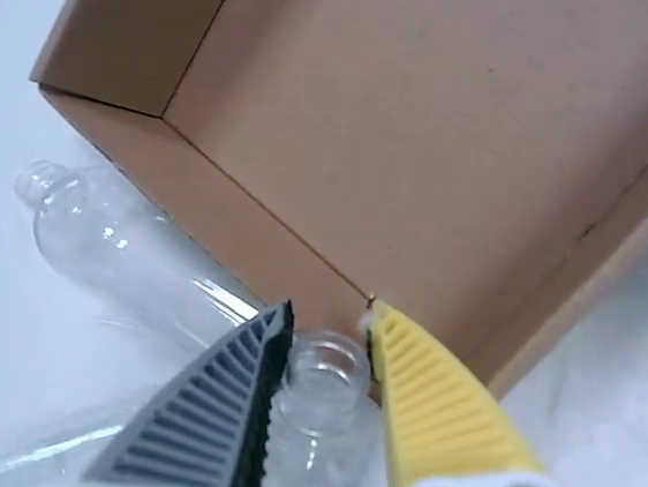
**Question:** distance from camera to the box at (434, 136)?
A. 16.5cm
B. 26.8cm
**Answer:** A.

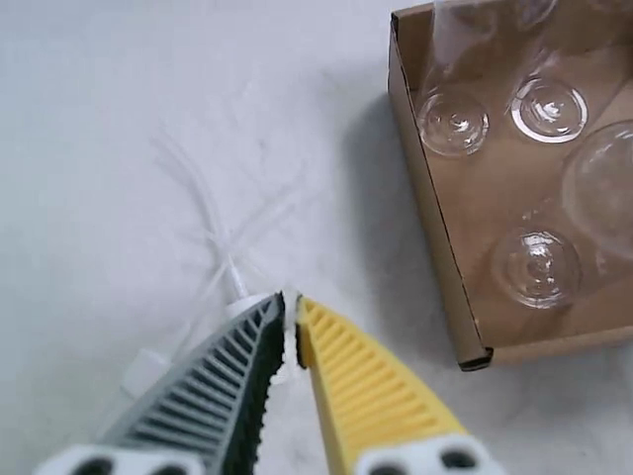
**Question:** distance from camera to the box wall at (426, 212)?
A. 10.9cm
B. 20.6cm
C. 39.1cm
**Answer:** B.

